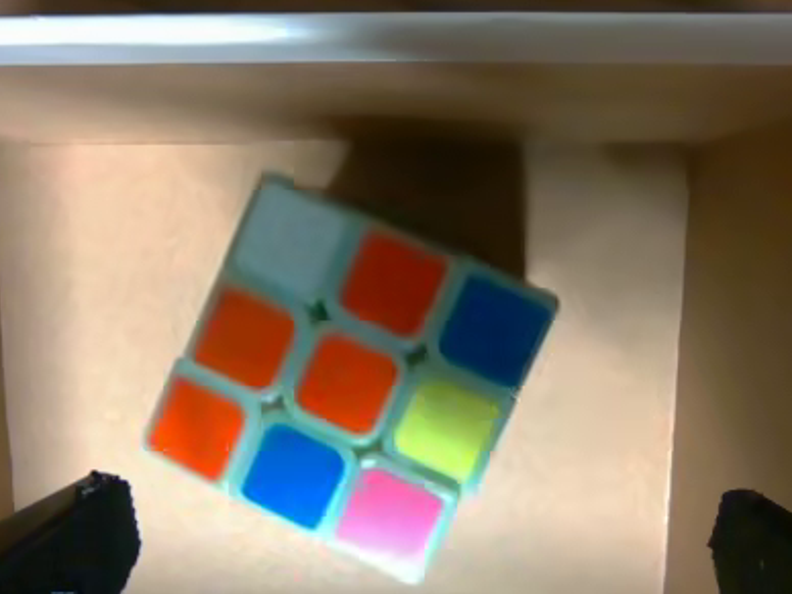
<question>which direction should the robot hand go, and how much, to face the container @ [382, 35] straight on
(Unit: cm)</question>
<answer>0.4 to the left, 6.7 up</answer>
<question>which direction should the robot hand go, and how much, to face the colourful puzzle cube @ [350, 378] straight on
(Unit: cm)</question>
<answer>1.2 to the left, 1.0 up</answer>
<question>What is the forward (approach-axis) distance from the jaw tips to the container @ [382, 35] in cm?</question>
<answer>0.6</answer>
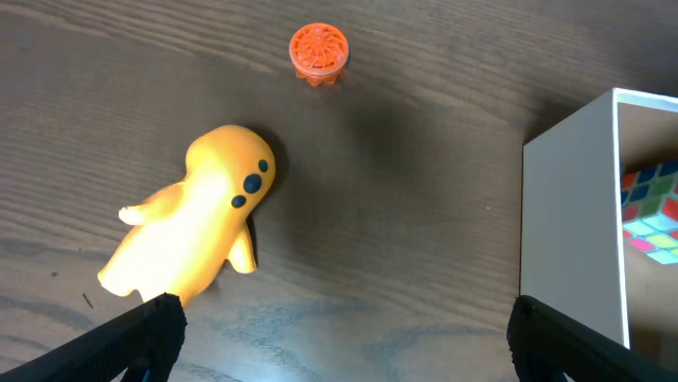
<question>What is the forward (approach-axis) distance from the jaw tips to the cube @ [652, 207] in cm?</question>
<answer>15.3</answer>
